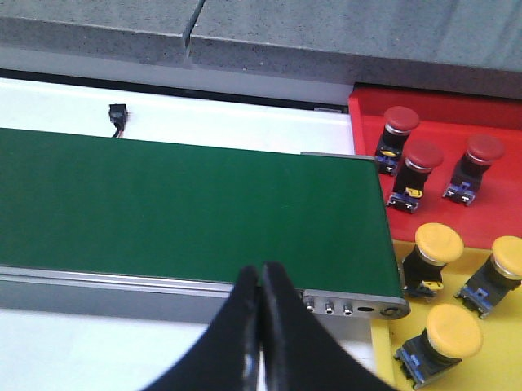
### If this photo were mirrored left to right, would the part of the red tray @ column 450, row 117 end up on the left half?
yes

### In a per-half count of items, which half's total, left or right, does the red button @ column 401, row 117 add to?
right

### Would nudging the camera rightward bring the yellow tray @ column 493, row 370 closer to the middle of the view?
yes

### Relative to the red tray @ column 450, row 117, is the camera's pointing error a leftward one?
yes

